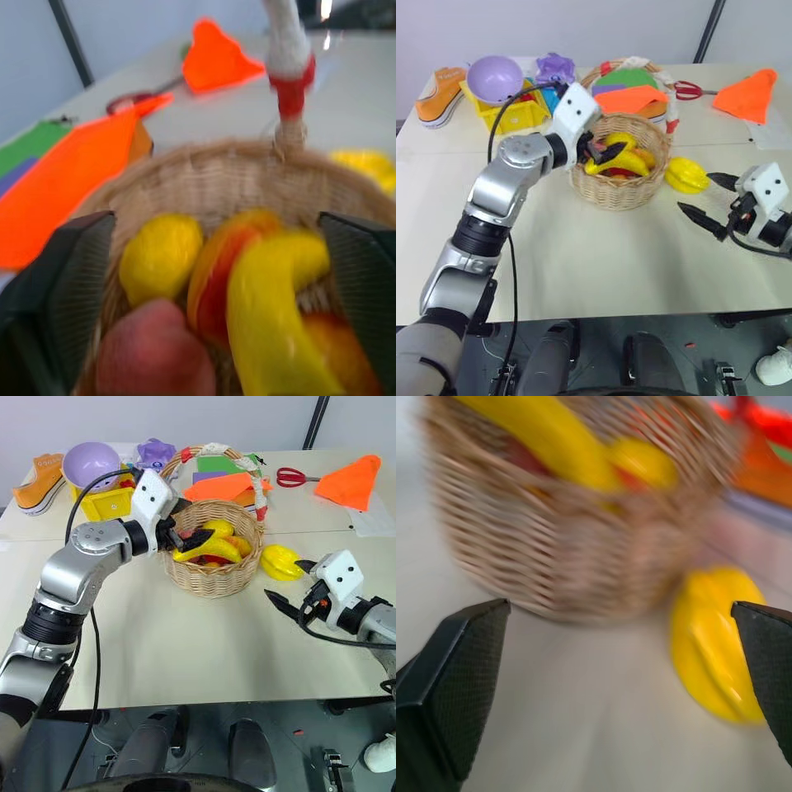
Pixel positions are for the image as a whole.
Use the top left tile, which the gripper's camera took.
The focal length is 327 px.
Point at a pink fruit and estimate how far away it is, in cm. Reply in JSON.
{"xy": [155, 350], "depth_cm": 17.0}
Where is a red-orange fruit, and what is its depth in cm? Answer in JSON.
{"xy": [215, 272], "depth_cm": 20.0}
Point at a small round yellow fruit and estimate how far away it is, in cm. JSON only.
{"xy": [160, 258], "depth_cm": 22.8}
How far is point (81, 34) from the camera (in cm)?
87.9
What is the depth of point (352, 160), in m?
0.266
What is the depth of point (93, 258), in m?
0.083
